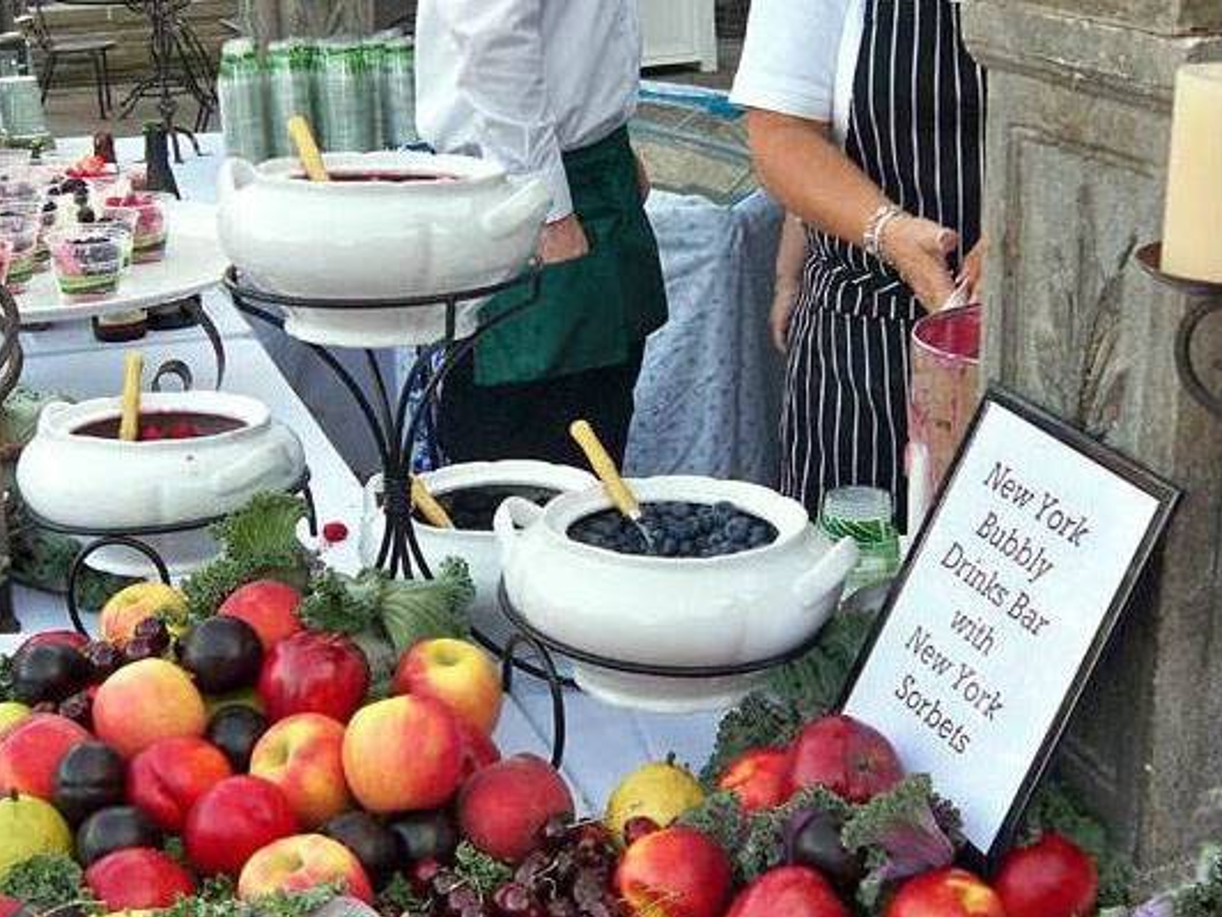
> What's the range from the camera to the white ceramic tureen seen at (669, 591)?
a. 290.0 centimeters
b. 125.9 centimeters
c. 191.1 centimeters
c
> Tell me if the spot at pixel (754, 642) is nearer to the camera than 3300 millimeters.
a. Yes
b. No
a
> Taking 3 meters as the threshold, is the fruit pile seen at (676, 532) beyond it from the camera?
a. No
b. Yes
a
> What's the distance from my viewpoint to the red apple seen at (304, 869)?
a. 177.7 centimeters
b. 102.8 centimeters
a
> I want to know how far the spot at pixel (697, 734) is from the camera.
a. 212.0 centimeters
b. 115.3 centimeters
a
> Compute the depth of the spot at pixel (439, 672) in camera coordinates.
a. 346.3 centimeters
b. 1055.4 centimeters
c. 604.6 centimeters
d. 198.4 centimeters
d
